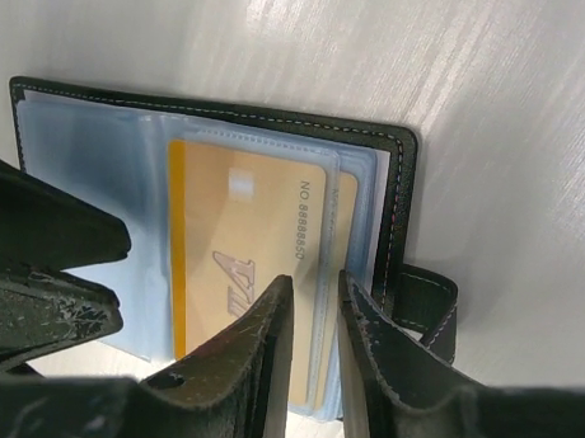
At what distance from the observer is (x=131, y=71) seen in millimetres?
172

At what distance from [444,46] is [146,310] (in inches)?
5.53

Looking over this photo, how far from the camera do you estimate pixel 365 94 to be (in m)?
0.137

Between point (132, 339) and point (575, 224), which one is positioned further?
point (132, 339)

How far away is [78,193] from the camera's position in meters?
0.193

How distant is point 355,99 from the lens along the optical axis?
13.9cm

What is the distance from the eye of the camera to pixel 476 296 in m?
0.140

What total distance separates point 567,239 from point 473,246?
0.079ft

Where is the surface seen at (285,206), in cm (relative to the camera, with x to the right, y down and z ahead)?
(-0.2, -0.4, 14.9)

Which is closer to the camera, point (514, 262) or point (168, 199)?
point (514, 262)

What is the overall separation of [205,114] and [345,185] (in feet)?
0.166

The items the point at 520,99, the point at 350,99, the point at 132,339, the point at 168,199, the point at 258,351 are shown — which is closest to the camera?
the point at 258,351

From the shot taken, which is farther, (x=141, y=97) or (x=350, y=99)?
(x=141, y=97)

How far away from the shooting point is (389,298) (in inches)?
5.85

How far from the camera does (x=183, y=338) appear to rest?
0.186 m

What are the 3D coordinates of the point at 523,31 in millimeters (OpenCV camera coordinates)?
(55, -45, 114)

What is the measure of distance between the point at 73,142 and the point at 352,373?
0.139m

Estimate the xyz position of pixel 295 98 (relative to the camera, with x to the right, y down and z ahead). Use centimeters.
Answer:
(0.1, -3.6, 14.7)

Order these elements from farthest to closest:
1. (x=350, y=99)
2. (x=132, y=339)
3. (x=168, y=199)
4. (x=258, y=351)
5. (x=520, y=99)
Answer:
(x=132, y=339)
(x=168, y=199)
(x=350, y=99)
(x=520, y=99)
(x=258, y=351)

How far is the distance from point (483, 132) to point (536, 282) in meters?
0.043

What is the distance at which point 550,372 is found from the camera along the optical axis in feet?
0.448

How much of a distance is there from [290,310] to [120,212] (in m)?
0.081

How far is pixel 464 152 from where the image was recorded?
12.9 cm
